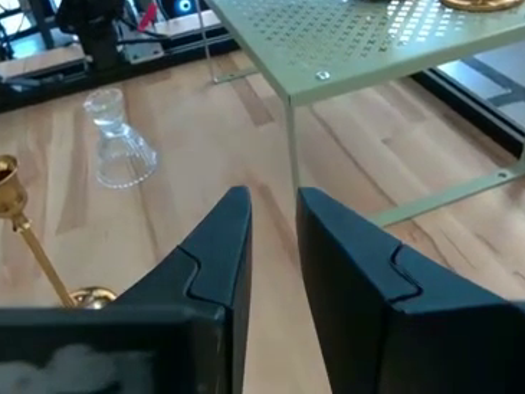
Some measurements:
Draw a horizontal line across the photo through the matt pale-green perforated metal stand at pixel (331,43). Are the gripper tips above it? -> nope
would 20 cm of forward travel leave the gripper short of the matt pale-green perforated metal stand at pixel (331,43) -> yep
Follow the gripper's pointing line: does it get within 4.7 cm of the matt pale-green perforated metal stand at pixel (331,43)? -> nope
